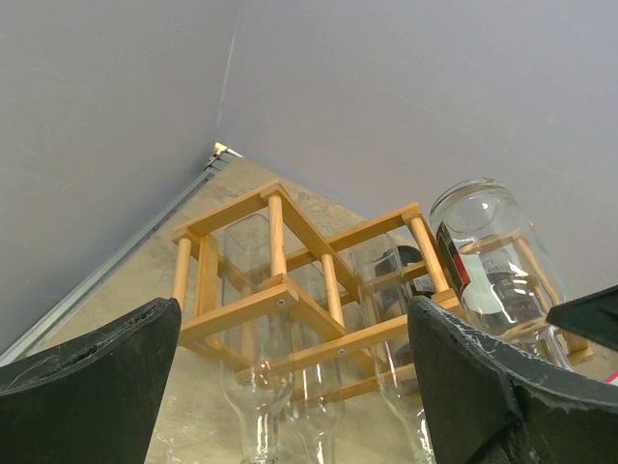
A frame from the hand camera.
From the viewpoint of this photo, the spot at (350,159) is 736 mm away.
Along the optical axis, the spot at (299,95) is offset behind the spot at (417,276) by 200 mm.
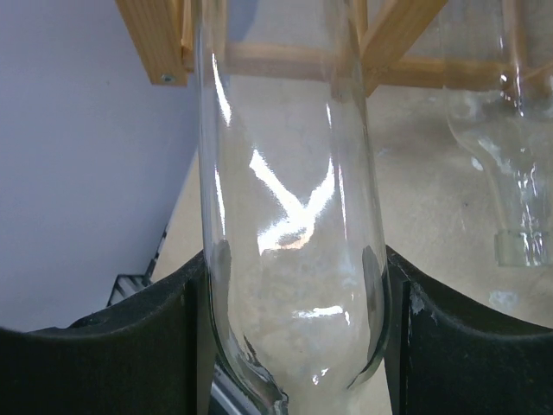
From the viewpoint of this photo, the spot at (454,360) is 62 mm away.
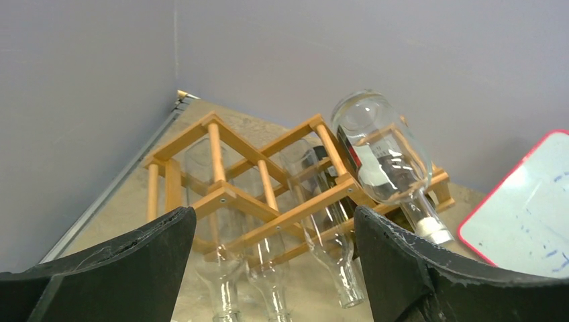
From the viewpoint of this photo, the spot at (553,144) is 572 mm away.
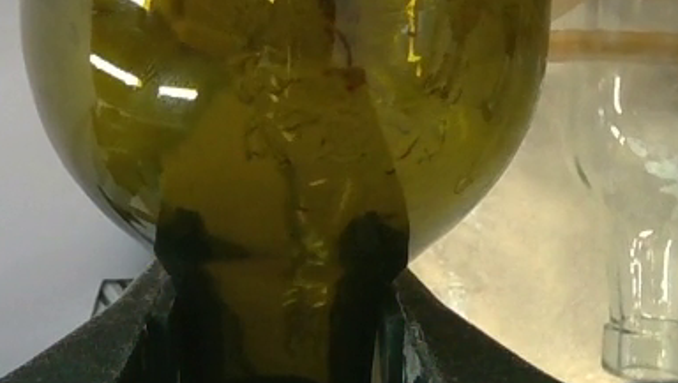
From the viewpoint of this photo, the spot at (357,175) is 90 mm away.
